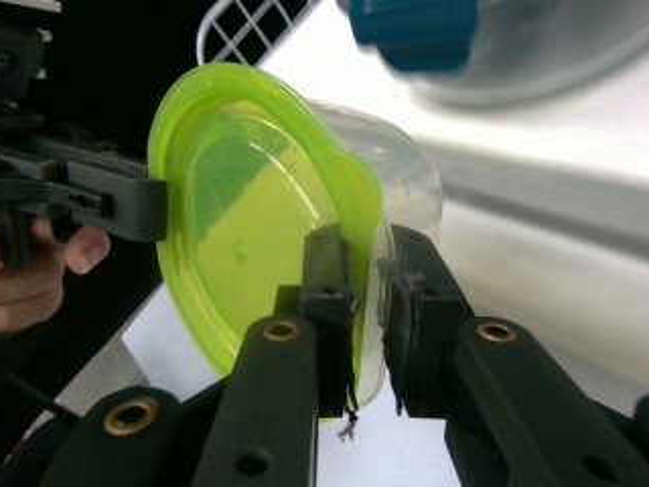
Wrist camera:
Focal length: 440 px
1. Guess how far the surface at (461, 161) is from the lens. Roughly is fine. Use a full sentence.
The surface at (461, 161) lies at roughly 0.19 meters from the camera.
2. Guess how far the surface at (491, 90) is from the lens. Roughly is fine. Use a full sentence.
The surface at (491, 90) lies at roughly 0.18 meters from the camera.
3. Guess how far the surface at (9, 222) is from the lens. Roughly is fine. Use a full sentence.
The surface at (9, 222) lies at roughly 0.19 meters from the camera.
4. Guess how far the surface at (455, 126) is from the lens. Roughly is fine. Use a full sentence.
The surface at (455, 126) lies at roughly 0.19 meters from the camera.
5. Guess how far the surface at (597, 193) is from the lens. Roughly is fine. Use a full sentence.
The surface at (597, 193) lies at roughly 0.15 meters from the camera.
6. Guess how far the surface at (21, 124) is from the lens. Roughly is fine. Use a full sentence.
The surface at (21, 124) lies at roughly 0.20 meters from the camera.
